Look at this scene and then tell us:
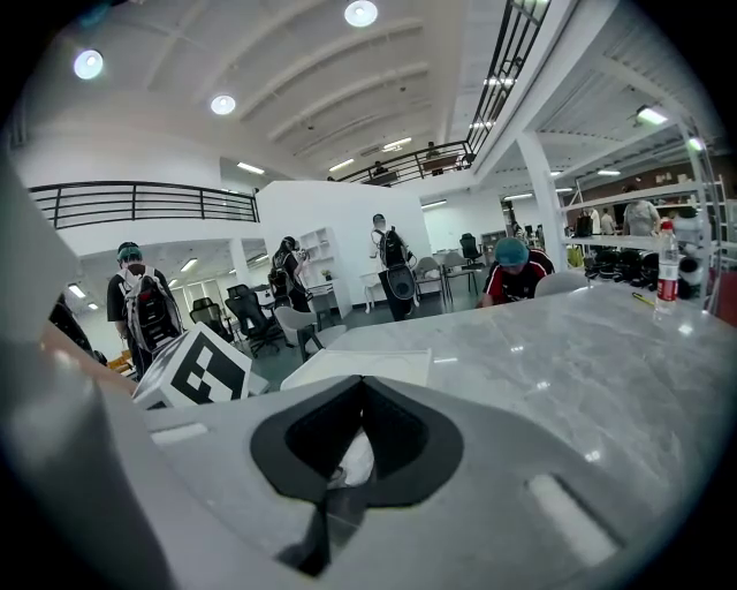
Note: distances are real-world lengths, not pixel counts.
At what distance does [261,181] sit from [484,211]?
321.38 inches

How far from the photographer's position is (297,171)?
19.887ft

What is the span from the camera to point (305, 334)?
4.169 feet

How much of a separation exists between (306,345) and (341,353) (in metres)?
1.078

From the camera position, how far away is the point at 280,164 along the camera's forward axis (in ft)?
17.472

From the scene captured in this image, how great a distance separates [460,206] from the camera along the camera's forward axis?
458.0 centimetres

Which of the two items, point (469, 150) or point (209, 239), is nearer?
point (209, 239)

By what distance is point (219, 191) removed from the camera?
318.0cm

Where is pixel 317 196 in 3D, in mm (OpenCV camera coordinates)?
(-1085, -2134, 3497)

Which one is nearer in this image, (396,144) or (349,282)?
(349,282)

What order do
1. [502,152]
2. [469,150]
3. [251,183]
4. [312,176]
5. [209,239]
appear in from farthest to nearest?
[312,176] → [251,183] → [469,150] → [209,239] → [502,152]

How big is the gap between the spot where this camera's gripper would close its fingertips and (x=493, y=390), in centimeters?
28.5

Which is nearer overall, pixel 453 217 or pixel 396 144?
pixel 453 217

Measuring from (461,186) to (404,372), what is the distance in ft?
16.481

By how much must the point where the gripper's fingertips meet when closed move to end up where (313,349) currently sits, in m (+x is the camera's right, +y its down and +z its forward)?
(-0.387, 0.377, 1.137)

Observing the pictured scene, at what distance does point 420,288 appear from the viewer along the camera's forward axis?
3.364 metres

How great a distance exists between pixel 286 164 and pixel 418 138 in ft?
17.654

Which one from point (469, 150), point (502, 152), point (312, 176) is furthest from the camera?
point (312, 176)

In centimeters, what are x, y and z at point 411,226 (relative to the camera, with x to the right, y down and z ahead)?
(86.6, -126.1, 313.3)

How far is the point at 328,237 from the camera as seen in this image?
353.7 cm

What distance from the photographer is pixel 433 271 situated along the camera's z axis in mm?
2883

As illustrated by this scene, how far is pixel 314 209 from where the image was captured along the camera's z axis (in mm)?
3580

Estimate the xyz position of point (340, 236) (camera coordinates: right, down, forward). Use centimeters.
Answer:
(-54.8, -118.0, 355.5)

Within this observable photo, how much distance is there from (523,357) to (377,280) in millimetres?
3029

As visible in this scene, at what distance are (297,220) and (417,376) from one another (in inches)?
169.87

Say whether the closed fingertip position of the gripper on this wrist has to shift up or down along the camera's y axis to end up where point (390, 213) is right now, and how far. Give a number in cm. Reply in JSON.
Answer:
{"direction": "up", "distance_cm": 158.6}

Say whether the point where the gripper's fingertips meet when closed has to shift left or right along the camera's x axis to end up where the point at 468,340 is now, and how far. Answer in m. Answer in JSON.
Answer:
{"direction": "right", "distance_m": 0.274}
